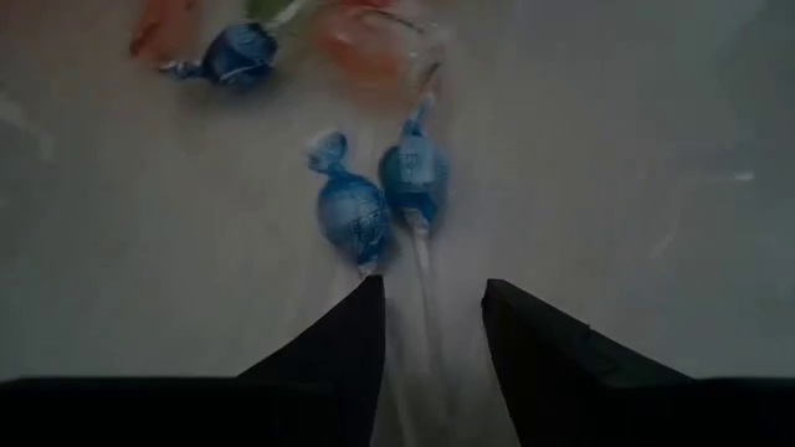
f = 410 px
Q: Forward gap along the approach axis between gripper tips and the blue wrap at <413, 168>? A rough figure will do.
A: about 0.02 meters
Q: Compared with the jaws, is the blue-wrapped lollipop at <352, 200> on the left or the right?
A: left
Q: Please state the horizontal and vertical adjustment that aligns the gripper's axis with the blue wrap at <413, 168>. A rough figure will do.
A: 0.01 meters to the left, then 0.03 meters up
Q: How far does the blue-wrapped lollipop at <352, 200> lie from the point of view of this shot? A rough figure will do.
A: about 0.11 meters
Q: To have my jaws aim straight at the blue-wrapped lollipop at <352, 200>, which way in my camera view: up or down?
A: up
